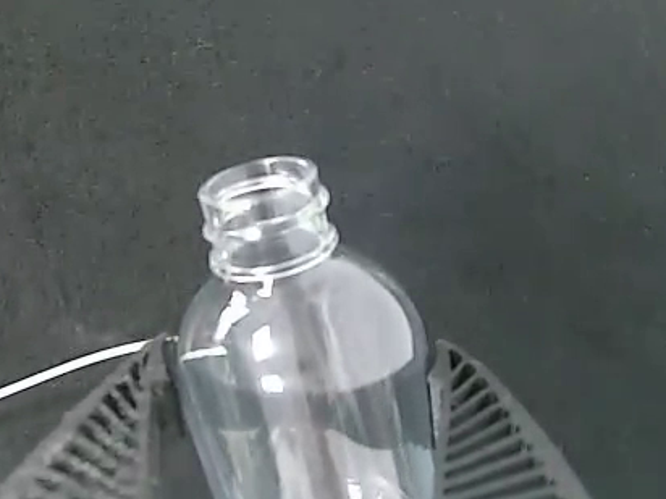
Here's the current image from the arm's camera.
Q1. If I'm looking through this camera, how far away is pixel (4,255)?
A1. 27.3 cm

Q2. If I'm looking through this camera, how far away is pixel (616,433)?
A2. 27.3 cm

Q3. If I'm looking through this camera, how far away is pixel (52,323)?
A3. 26.8 cm

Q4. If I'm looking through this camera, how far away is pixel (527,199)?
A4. 29.3 cm

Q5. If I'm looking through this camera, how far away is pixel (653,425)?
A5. 27.4 cm

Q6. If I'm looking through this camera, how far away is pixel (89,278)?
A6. 27.3 cm

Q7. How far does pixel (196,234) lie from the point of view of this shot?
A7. 28.1 cm

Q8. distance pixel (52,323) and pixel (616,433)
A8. 21.1 cm

